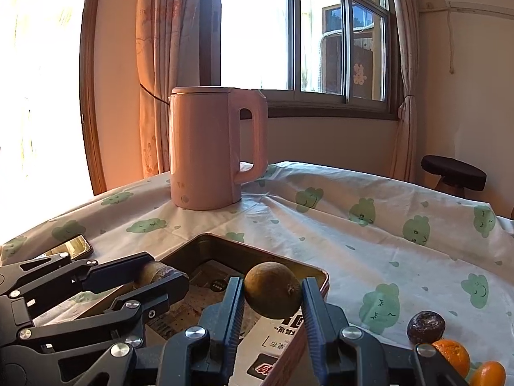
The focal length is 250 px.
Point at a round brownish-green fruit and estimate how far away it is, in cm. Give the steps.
Position in the image: (272, 290)
Endpoints: (244, 290), (301, 290)
Size in pixels = 301 − 244 = 57 px
Real size ≈ 2.6 cm
Depth = focal length × real size ÷ size in pixels = 250 × 2.6 ÷ 57 = 11.4 cm
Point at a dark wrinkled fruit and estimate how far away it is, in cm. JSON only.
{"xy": [426, 327], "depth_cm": 17.6}
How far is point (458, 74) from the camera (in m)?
1.56
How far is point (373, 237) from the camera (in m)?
0.34
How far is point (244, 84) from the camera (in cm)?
123.5
